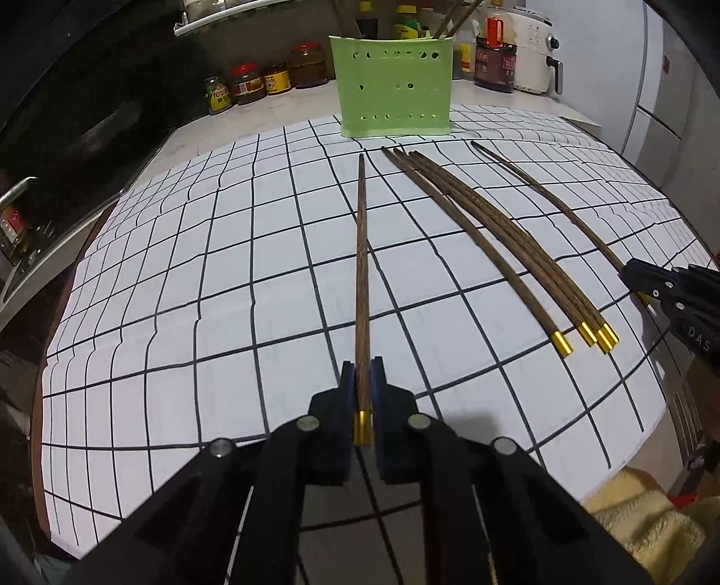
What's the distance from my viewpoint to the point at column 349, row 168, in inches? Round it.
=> 10 in
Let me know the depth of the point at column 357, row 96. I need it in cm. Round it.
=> 25 cm
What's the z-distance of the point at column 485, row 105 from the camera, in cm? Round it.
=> 40 cm
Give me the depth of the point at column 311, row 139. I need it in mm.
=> 302 mm
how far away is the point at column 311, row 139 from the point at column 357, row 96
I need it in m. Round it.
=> 0.08 m
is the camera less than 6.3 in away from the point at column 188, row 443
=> yes
